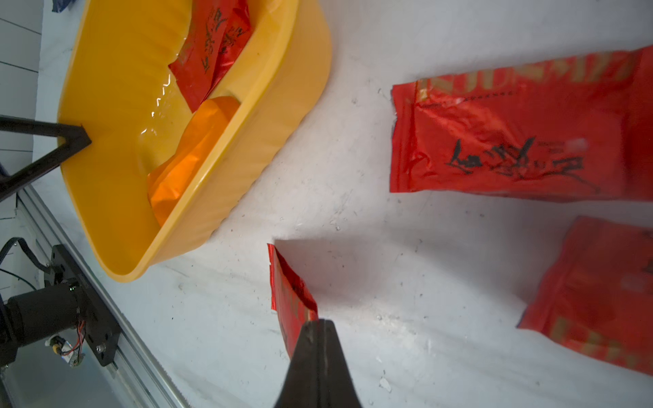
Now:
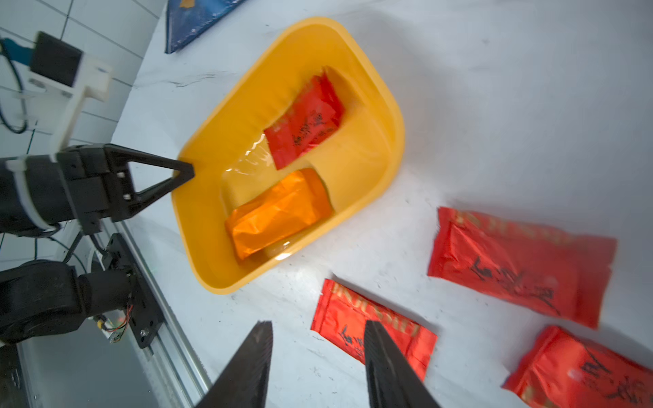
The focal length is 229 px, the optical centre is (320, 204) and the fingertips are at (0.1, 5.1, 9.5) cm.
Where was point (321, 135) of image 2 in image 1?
[231, 43]
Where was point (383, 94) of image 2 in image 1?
out of view
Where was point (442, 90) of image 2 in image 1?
out of view
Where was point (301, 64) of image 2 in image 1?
out of view
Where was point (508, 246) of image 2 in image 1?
[500, 106]
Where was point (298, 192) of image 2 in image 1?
[213, 129]
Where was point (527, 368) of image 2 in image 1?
[552, 291]
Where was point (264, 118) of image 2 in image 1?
[165, 47]
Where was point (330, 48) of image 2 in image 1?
out of view
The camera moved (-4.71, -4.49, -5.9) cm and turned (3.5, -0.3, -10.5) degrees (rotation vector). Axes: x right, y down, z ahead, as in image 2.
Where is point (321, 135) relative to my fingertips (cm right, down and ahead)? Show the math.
In image 1: (231, 43)
Lens distortion: small
With the camera's turn undone = (231, 43) rotated by (-3.5, 0.3, 10.5) degrees = (264, 51)
Parallax in y = 51 - 135 = -84 px
Pixels from centre = 51 - 204 = -153 px
Depth = (focal length * move down - pixels from centre * move ahead) / parallax = (229 * (-4.49) - (-153) * (-5.9)) / (-84) = (-1028.21 - 902.7) / (-84) = -1930.91 / (-84) = 23.0 cm
Right of the camera ~ 0.1 cm
Down from the camera ~ -6.5 cm
From the fingertips = (right, down, depth) - fingertips = (0.1, -6.5, 23.0) - (0.1, 5.1, 9.5) = (0.0, -11.6, 13.5) cm
Is that point where the fingertips would close? no
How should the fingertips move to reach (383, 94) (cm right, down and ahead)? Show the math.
In image 1: out of view, so can't triangulate
Estimated depth ~ 16.3 cm
Right of the camera ~ 4.5 cm
Down from the camera ~ -7.3 cm
From the fingertips = (right, down, depth) - fingertips = (4.5, -7.3, 16.3) - (0.1, 5.1, 9.5) = (4.4, -12.4, 6.8) cm
Is that point where the fingertips would close? no
